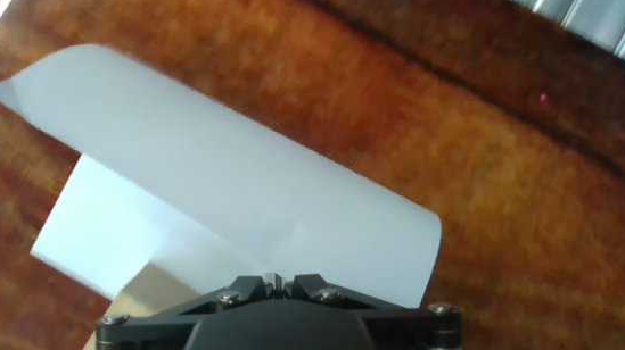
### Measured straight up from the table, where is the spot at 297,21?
The spot at 297,21 is 0.000 metres above the table.

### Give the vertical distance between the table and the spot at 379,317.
Measured up from the table, the spot at 379,317 is at 0.215 metres.

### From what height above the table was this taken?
The lens's height over the table is 0.342 metres.

